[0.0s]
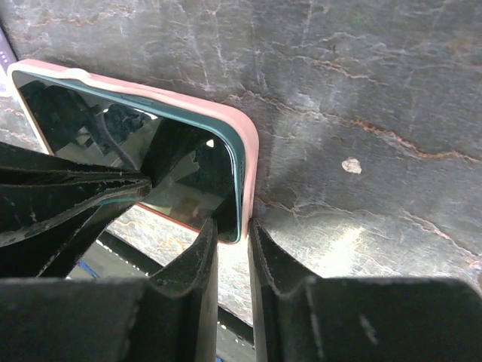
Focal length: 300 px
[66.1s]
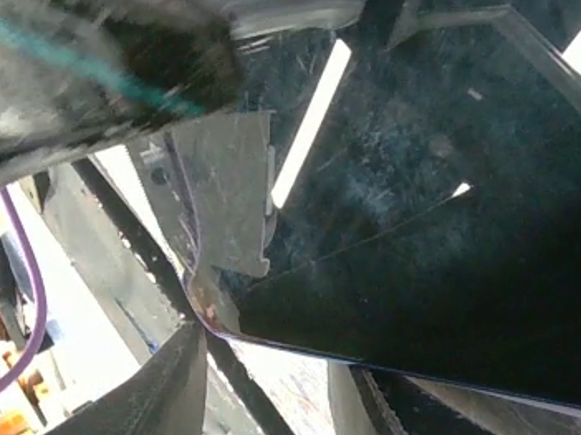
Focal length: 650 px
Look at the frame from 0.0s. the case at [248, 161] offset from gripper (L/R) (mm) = right 6
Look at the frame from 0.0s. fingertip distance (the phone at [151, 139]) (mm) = 57
